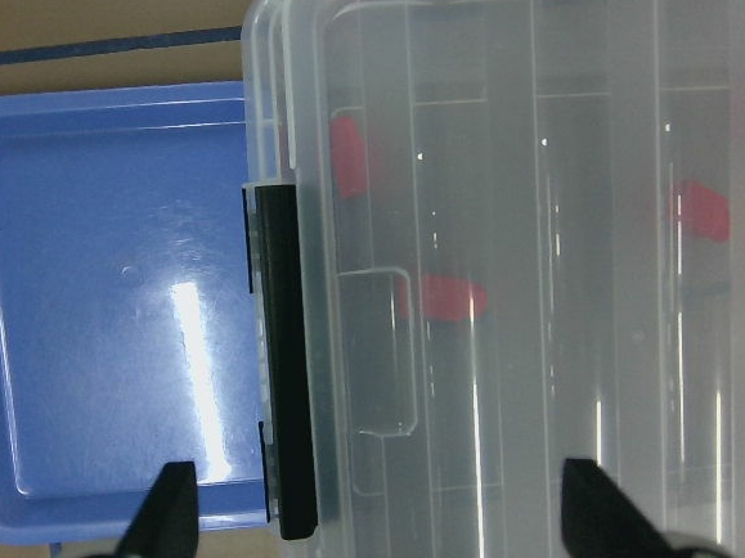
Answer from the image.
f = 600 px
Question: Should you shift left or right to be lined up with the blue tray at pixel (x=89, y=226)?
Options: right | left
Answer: left

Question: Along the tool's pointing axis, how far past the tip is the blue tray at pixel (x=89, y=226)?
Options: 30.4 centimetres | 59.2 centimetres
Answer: 30.4 centimetres

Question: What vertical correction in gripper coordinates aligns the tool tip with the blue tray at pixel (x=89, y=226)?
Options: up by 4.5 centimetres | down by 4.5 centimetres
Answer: up by 4.5 centimetres

